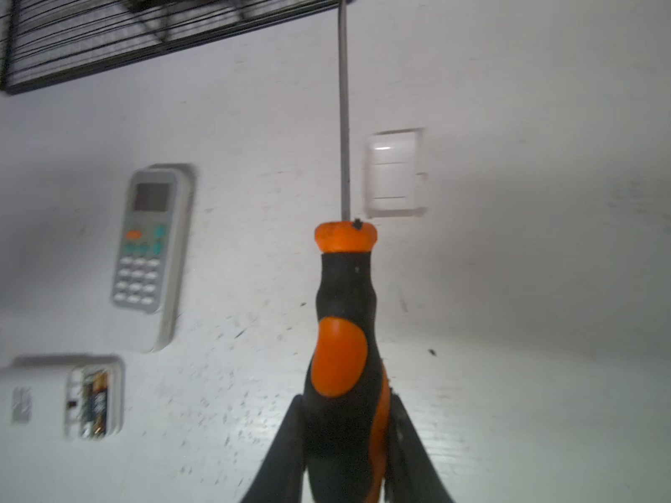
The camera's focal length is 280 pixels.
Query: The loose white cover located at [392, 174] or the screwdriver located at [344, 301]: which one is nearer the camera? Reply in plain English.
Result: Pretty sure it's the screwdriver.
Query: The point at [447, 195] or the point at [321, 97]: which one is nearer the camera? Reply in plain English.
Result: Pretty sure it's the point at [447, 195].
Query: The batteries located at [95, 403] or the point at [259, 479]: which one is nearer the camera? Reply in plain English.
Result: Pretty sure it's the point at [259, 479].
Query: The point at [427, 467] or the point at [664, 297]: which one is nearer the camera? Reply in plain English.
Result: Pretty sure it's the point at [427, 467].
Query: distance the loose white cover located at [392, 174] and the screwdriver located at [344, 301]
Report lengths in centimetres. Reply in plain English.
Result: I'd say 14 cm.
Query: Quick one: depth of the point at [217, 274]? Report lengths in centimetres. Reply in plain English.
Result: Approximately 22 cm.
